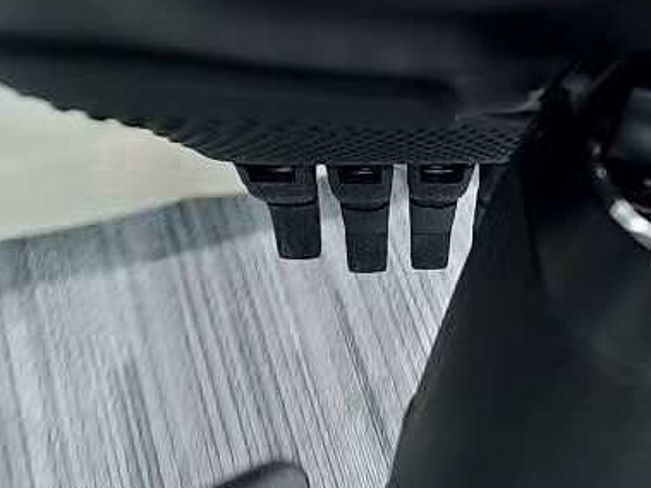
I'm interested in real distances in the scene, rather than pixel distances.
- I'd like to know the distance between the spot at x=255, y=188 and the spot at x=260, y=435.
- ~0.525 m.
- What's the depth to the spot at x=160, y=114?
- ~0.081 m.
- Estimate how far from the lens the spot at x=73, y=69 is.
- ~0.070 m.
